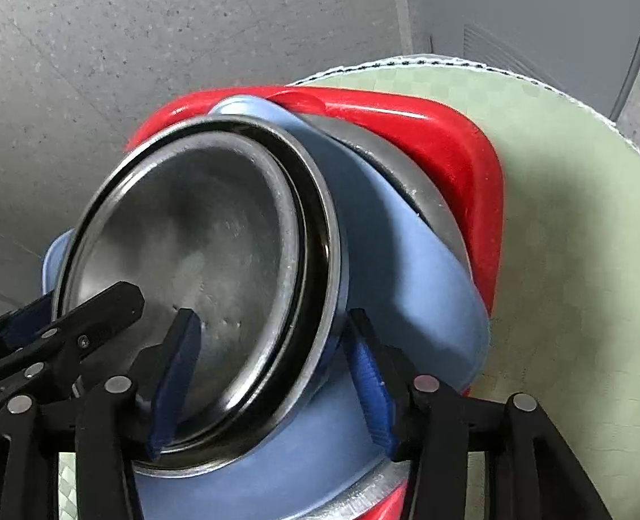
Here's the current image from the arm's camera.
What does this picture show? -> Black gripper fingers with blue pads reach over a pile of metal, blue and red dishes resting on a pale green padded surface.
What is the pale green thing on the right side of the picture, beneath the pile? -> A padded surface with stitched edging
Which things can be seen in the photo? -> Round metal dishes, a blue dish, a red tray, black gripper fingers, a pale green padded surface and a grey floor.
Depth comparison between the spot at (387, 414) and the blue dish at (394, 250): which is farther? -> The blue dish at (394, 250).
